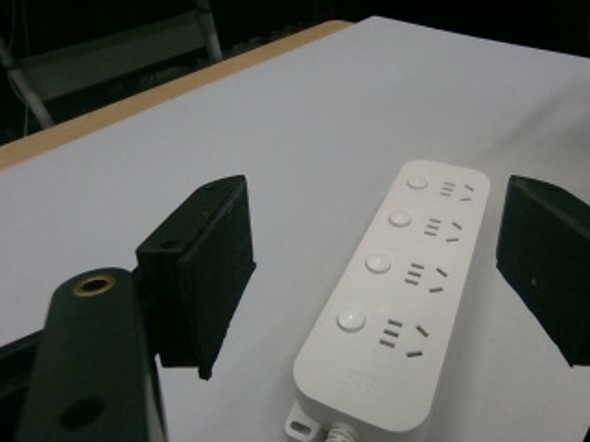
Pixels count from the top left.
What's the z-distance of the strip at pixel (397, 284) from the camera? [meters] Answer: 0.229
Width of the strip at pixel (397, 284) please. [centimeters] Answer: 6.7
